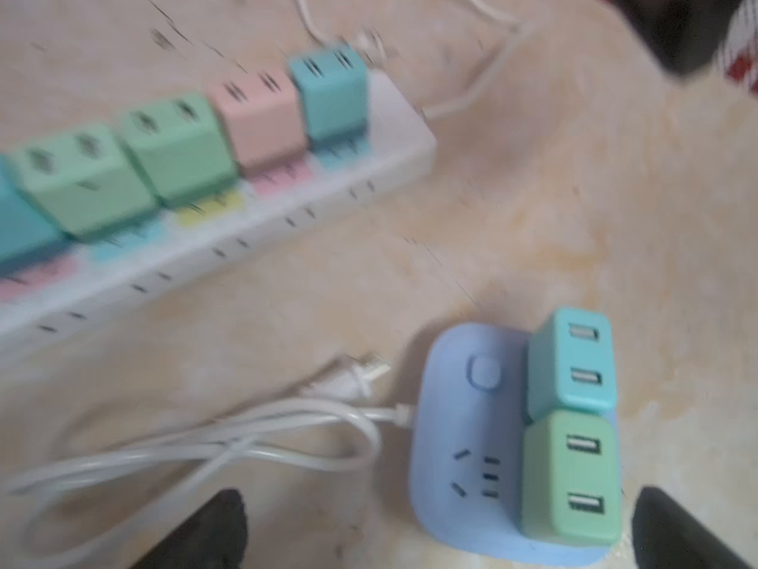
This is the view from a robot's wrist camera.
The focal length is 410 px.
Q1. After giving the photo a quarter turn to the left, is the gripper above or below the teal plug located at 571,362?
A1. below

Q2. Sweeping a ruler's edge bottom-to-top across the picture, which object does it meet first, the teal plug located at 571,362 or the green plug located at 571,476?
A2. the green plug

